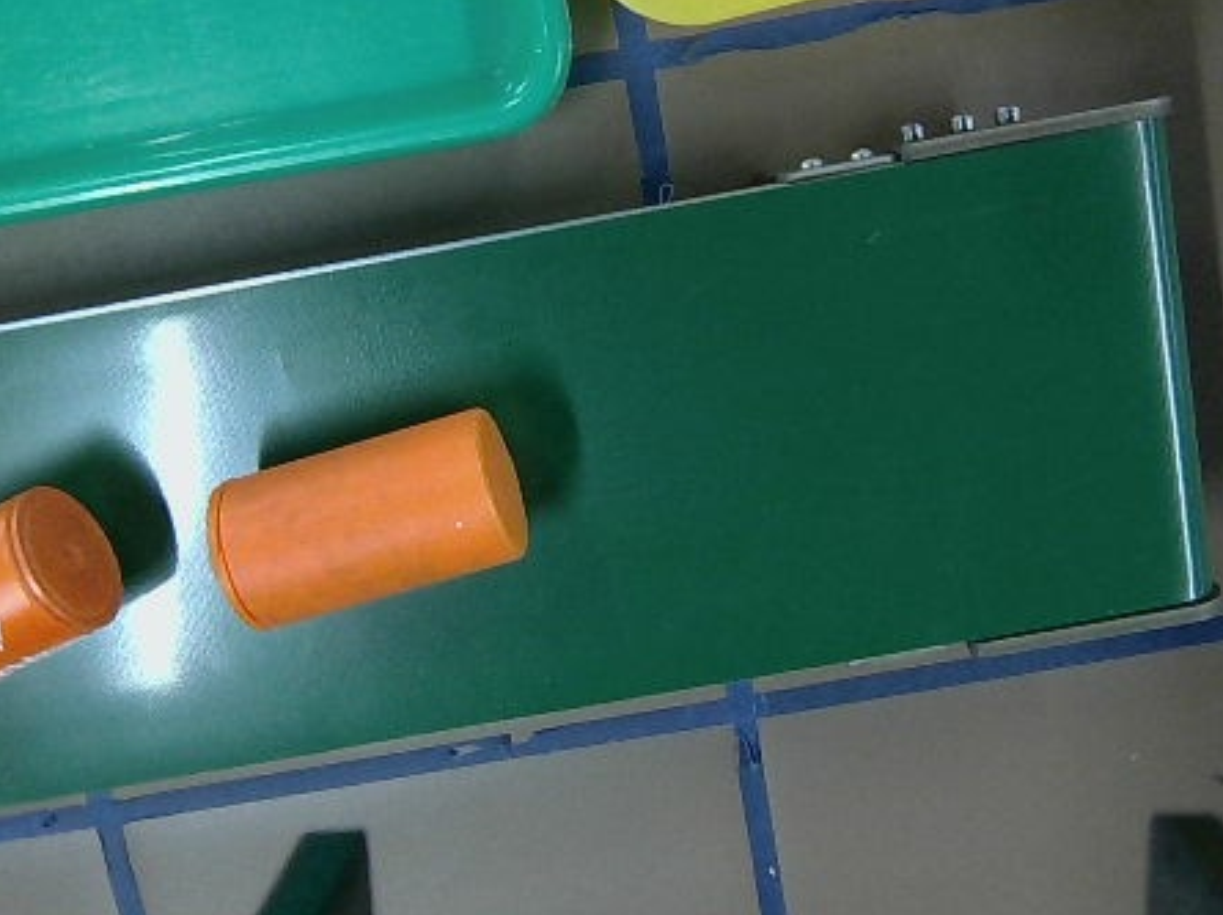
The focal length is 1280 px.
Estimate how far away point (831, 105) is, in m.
0.435
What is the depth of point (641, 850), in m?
0.487
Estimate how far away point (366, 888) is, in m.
0.145
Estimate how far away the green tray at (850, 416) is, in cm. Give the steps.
Real span ≈ 14.5 cm
Opposite edges: (427, 254), (506, 714)
Apparent span = √((506 − 427)² + (714 − 254)²) = 467 px
Distance from the camera = focal length × real span / apparent span = 1280 × 14.5 / 467 = 39.7 cm
